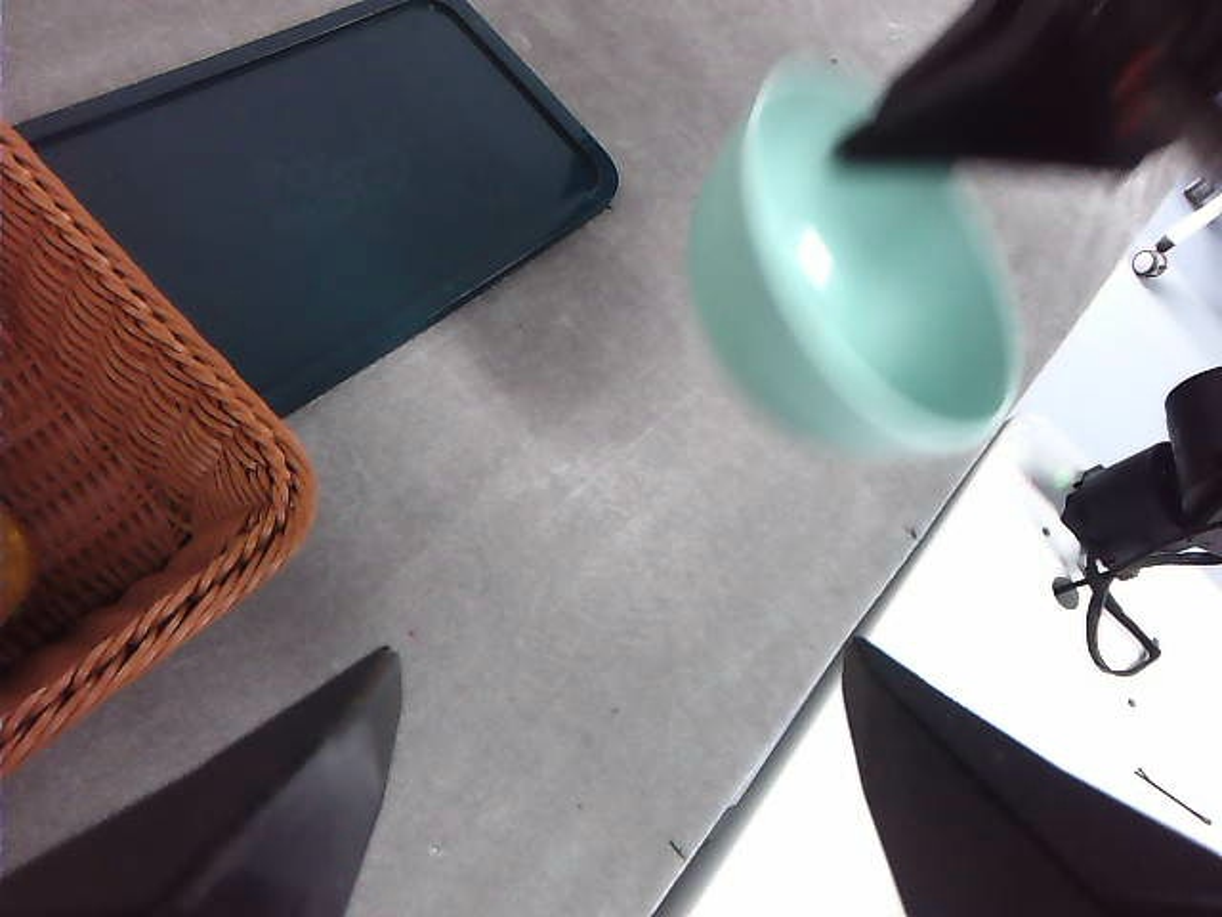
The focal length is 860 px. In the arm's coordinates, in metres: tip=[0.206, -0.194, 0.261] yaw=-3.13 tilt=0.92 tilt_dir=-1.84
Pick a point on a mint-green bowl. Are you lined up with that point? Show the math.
Mint-green bowl: at (854, 306)
Spot straight below the gripper: (405, 839)
Gap right in the image ≈ 0.139 m
Gap up in the image ≈ 0.191 m
Image right, in the arm's axes = (cos(yaw), sin(yaw)) = (cos(-3.13), sin(-3.13)) = (-1.000, -0.012)
Image up, in the arm's axes = (-sin(yaw), cos(yaw)) = (0.012, -1.000)
Move = gap right × image right + gap up × image up = 0.139 × (-1.000, -0.012) + 0.191 × (0.012, -1.000) = (-0.137, -0.193) m
Target = tip + move = (0.206, -0.194) + (-0.137, -0.193) = (0.069, -0.387) m
Distance to move = √((-0.137)² + (-0.193)²) = 0.237 m
Lined up (within 0.02 m)? 0.237 ≥ 0.02, so no
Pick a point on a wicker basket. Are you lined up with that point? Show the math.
Wicker basket: at (159, 486)
Spot straight below the gripper: (405, 839)
Gap right in the image ≈ -0.107 m
Gap up in the image ≈ 0.115 m
Image right, in the arm's axes = (cos(yaw), sin(yaw)) = (cos(-3.13), sin(-3.13)) = (-1.000, -0.012)
Image up, in the arm's axes = (-sin(yaw), cos(yaw)) = (0.012, -1.000)
Move = gap right × image right + gap up × image up = -0.107 × (-1.000, -0.012) + 0.115 × (0.012, -1.000) = (0.108, -0.114) m
Target = tip + move = (0.206, -0.194) + (0.108, -0.114) = (0.314, -0.308) m
Distance to move = √(0.108² + (-0.114)²) = 0.157 m
Lined up (within 0.02 m)? 0.157 ≥ 0.02, so no
